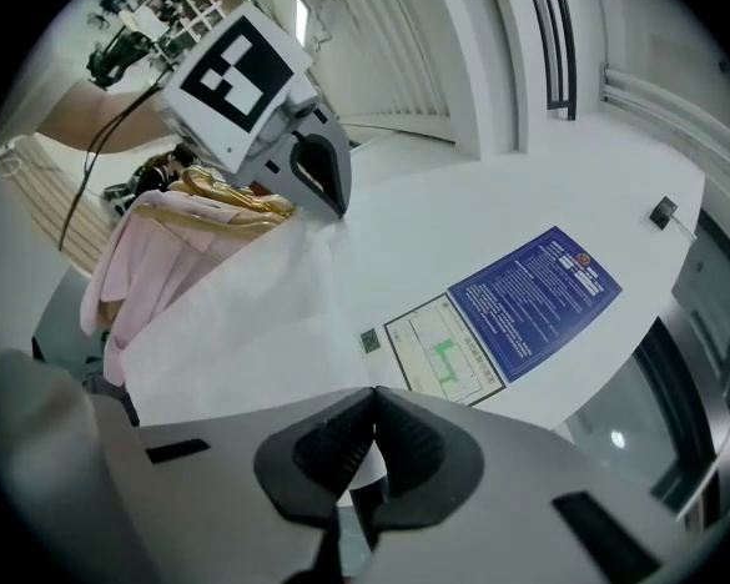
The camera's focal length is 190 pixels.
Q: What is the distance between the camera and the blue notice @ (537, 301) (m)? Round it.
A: 0.38 m.
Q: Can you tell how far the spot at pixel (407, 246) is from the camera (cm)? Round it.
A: 68 cm.
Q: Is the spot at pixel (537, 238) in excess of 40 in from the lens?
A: Nope.
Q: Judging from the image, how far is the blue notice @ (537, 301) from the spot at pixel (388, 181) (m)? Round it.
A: 1.01 m.
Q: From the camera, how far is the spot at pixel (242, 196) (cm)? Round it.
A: 33 cm.
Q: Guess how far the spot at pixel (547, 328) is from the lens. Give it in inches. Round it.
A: 13 in.
